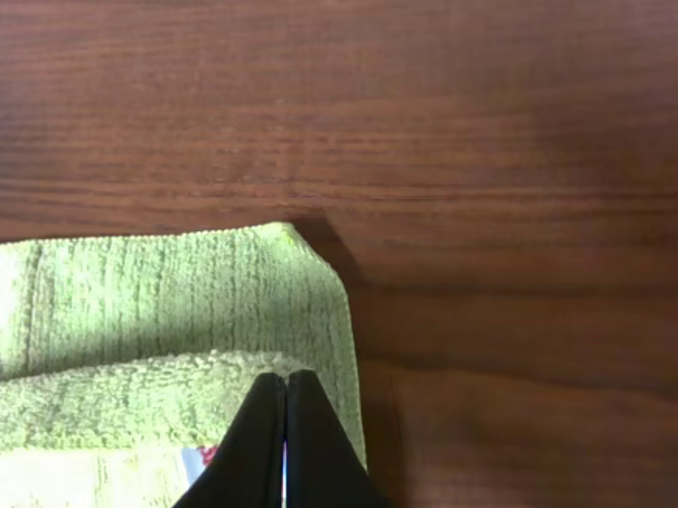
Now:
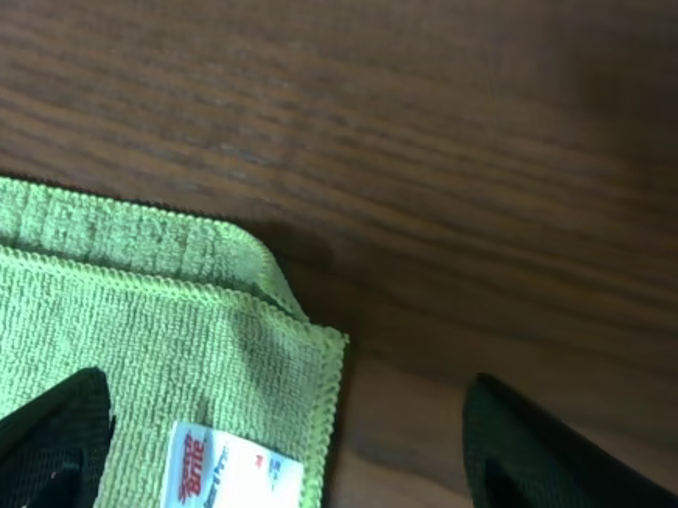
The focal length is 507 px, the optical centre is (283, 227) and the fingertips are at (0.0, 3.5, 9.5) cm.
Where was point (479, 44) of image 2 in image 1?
[404, 69]
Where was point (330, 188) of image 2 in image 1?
[328, 185]
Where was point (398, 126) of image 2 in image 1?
[364, 133]
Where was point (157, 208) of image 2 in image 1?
[208, 230]
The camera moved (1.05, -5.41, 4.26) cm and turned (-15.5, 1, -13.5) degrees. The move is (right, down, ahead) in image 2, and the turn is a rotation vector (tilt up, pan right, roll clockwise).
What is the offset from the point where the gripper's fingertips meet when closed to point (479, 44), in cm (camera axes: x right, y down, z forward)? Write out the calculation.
Match in image 1: (404, 69)
Lens distortion: small
Without the rotation = (404, 69) rotated by (15.5, -1, 13.5) degrees = (464, -59)
Disparity in y = -59 - 44 = -103 px
Pixels from centre = -59 - 227 = -286 px
Depth = (focal length * move down - pixels from centre * move ahead) / disparity = (507 * (-5.41) - (-286) * 4.26) / (-103) = (-2742.87 - (-1218.36)) / (-103) = -1524.51 / (-103) = 14.8 cm
Right of the camera = (x - centre x) * depth / focal length = (479 - 283) * 14.8 / 507 = 5.7 cm
Down from the camera = (y - centre y) * depth / focal length = (44 - 227) * 14.8 / 507 = -5.3 cm
From the fingertips = (right, down, depth) - fingertips = (5.7, -5.3, 14.8) - (0.0, 3.5, 9.5) = (5.7, -8.8, 5.3) cm
If I closed now, would that point be between the fingertips? no
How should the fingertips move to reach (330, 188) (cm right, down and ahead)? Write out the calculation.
Match in image 1: (328, 185)
Lens distortion: small
Without the rotation = (328, 185) rotated by (15.5, -1, 13.5) degrees = (347, 53)
Disparity in y = 53 - 188 = -135 px
Pixels from centre = 53 - 227 = -174 px
Depth = (focal length * move down - pixels from centre * move ahead) / disparity = (507 * (-5.41) - (-174) * 4.26) / (-135) = (-2742.87 - (-741.24)) / (-135) = -2001.63 / (-135) = 14.8 cm
Right of the camera = (x - centre x) * depth / focal length = (330 - 283) * 14.8 / 507 = 1.4 cm
Down from the camera = (y - centre y) * depth / focal length = (188 - 227) * 14.8 / 507 = -1.1 cm
From the fingertips = (right, down, depth) - fingertips = (1.4, -1.1, 14.8) - (0.0, 3.5, 9.5) = (1.4, -4.6, 5.3) cm
If I closed now, would that point be between the fingertips? no
